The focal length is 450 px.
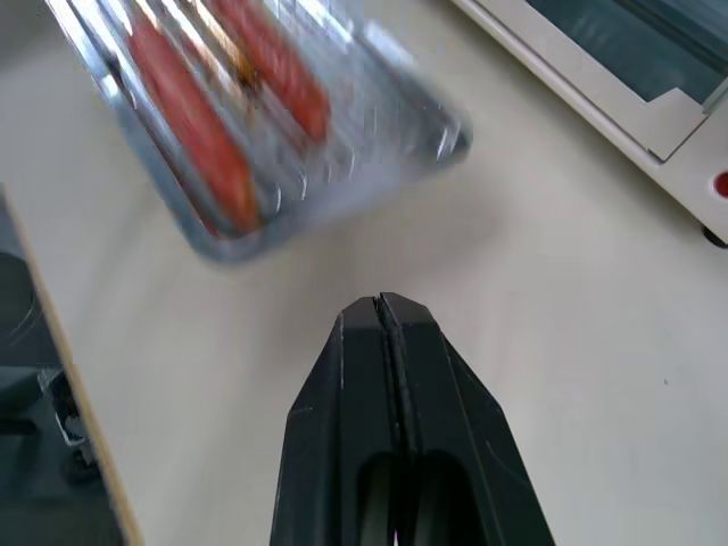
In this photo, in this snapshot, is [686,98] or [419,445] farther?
[686,98]

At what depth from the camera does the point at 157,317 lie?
20.3 centimetres

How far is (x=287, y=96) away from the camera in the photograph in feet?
0.674

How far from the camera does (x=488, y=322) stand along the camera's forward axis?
8.10 inches

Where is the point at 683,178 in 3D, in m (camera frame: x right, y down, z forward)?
(0.159, -0.046, 0.217)

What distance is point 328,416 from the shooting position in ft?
0.206

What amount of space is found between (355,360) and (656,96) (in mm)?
227

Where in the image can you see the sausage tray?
(263, 125)

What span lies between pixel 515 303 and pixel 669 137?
0.111 metres

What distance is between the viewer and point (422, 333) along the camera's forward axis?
0.243 ft

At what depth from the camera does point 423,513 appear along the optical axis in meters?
0.061

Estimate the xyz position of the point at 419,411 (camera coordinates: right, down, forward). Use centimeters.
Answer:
(0.8, 1.9, 6.1)

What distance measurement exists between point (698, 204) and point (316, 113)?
0.624ft

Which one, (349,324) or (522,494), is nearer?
(522,494)

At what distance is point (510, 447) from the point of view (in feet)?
0.199

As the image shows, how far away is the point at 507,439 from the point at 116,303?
198 millimetres

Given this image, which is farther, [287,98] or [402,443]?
[287,98]

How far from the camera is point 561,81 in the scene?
0.792 feet
